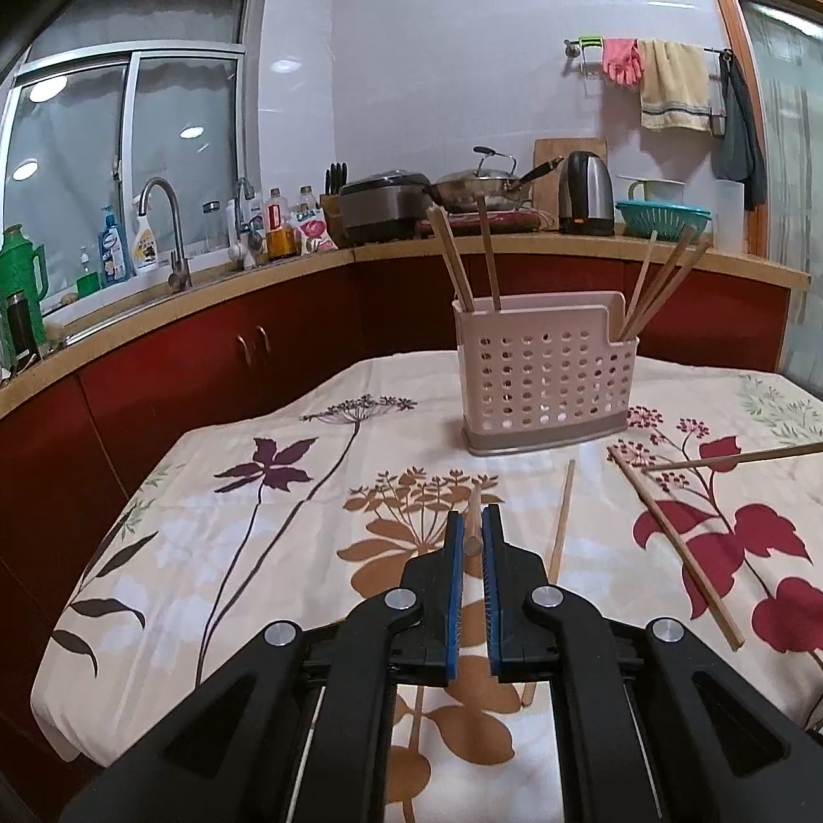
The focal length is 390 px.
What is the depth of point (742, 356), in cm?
67.4
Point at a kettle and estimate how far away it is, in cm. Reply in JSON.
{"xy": [585, 201], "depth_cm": 79.4}
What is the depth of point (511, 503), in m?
0.324
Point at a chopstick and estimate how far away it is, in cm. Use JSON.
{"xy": [719, 609], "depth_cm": 19.9}
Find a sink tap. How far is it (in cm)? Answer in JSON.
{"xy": [181, 270], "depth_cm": 85.5}
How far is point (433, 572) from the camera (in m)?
0.088
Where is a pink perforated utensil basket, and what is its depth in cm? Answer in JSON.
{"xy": [543, 375], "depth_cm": 35.5}
